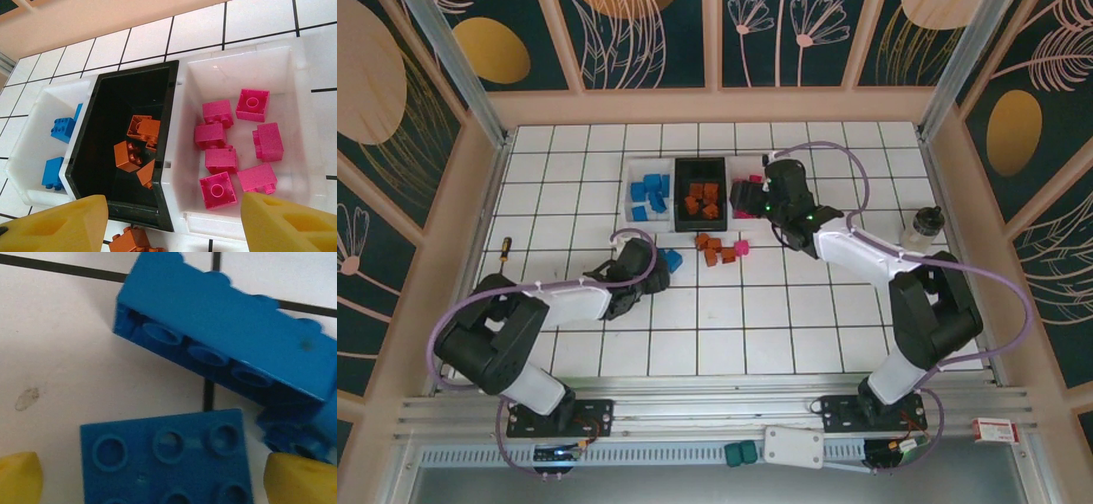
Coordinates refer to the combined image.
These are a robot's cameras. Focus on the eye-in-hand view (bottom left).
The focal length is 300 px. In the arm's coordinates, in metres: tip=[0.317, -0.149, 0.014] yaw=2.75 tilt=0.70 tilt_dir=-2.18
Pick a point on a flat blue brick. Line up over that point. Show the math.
Flat blue brick: pixel (167, 474)
Where the gripper would land: (151, 467)
Offset right in the image ≈ 0.001 m
Offset up in the image ≈ 0.000 m
Image right, in the arm's axes = (cos(yaw), sin(yaw)) = (cos(2.75), sin(2.75)) = (-0.924, 0.382)
Image up, in the arm's axes = (-sin(yaw), cos(yaw)) = (-0.382, -0.924)
Move = offset right × image right + offset up × image up = 0.001 × (-0.924, 0.382) + 0.000 × (-0.382, -0.924) = (-0.001, 0.000) m
New position = tip + move = (0.317, -0.149) + (-0.001, 0.000) = (0.316, -0.149) m
Distance to move = √((-0.001)² + 0.000²) = 0.001 m
Lined up already (within 0.02 m)? 0.001 < 0.02, so yes
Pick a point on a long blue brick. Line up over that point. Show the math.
Long blue brick: pixel (231, 346)
Where the gripper would land: (151, 467)
Offset right in the image ≈ 0.016 m
Offset up in the image ≈ 0.034 m
Image right, in the arm's axes = (cos(yaw), sin(yaw)) = (cos(2.75), sin(2.75)) = (-0.924, 0.382)
Image up, in the arm's axes = (-sin(yaw), cos(yaw)) = (-0.382, -0.924)
Move = offset right × image right + offset up × image up = 0.016 × (-0.924, 0.382) + 0.034 × (-0.382, -0.924) = (-0.028, -0.025) m
New position = tip + move = (0.317, -0.149) + (-0.028, -0.025) = (0.289, -0.174) m
Distance to move = √((-0.028)² + (-0.025)²) = 0.038 m
Lined up already (within 0.02 m)? 0.038 ≥ 0.02, so no
